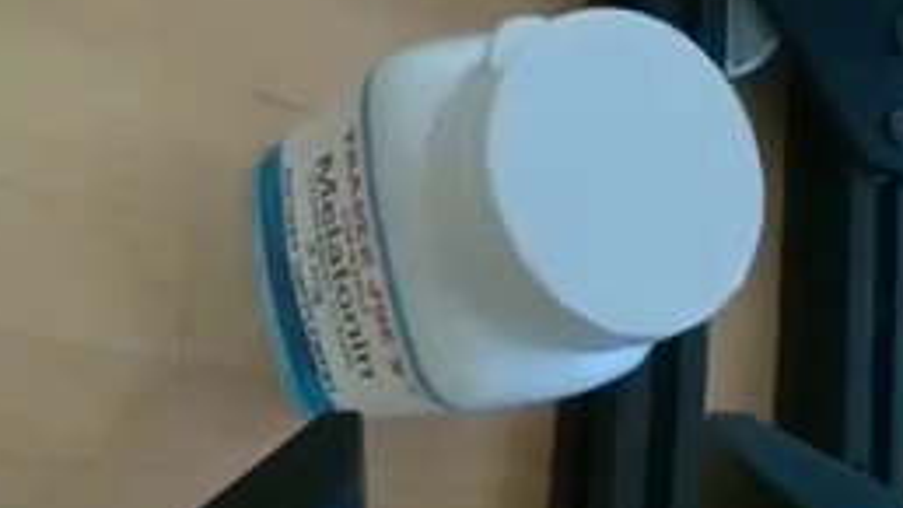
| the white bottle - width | 5 cm. |
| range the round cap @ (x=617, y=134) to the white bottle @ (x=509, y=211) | 2 cm. |
